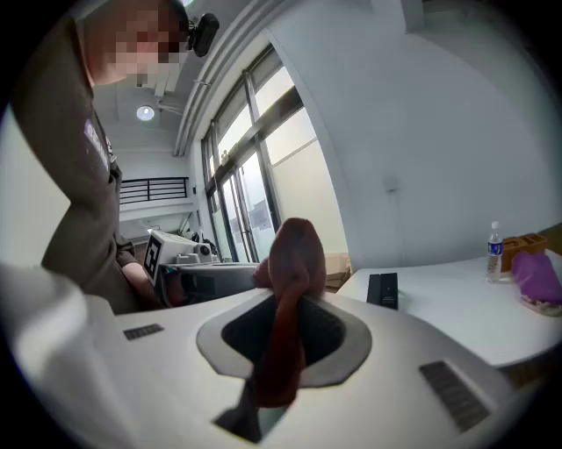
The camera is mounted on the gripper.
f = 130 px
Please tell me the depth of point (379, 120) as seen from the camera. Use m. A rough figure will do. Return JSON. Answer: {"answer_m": 0.60}
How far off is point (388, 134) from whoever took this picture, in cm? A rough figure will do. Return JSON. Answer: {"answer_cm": 59}
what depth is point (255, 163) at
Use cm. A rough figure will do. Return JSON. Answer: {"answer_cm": 195}
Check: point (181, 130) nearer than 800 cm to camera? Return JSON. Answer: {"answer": true}
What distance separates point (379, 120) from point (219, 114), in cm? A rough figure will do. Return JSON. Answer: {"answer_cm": 411}
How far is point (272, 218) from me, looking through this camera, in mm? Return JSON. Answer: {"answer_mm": 1734}
